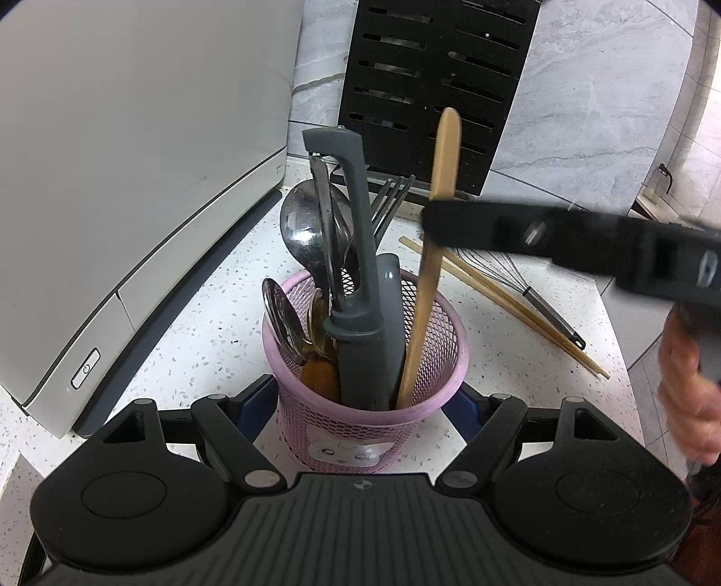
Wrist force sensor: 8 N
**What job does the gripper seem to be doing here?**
Handling utensils in a mesh holder

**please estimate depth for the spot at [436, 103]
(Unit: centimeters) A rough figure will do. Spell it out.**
twenty-eight centimetres

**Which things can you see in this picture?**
A pink mesh holder, metal spoons, a fork, a whisk, wooden sticks, a black slotted panel, a pale grey appliance, a speckled counter, black gripper parts and part of a hand.

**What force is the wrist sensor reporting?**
8 N

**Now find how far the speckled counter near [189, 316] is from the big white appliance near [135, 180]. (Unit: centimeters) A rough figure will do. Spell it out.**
twelve centimetres

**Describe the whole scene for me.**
A gripper with black jaws is held over a speckled counter, around a pink mesh holder full of spoons, a fork and other utensils. A large pale grey appliance stands on the left, and a black slotted panel leans against a marbled grey wall at the back. A whisk and some wooden sticks lie on the counter, and part of a hand is visible at the right edge.

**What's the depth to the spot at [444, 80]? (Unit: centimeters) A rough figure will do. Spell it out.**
twenty-six centimetres

